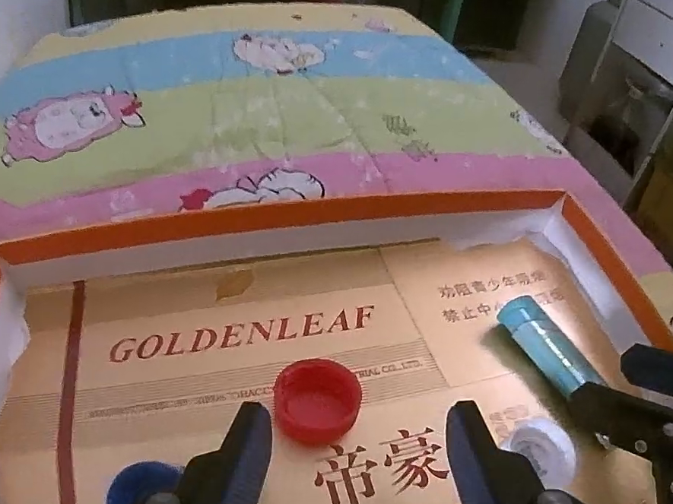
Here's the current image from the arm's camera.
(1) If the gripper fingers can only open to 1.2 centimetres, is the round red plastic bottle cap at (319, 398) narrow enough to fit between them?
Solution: No.
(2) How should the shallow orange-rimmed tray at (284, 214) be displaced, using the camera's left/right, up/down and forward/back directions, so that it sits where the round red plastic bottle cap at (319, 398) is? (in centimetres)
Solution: Right by 1.9 centimetres, down by 7.2 centimetres, back by 4.1 centimetres.
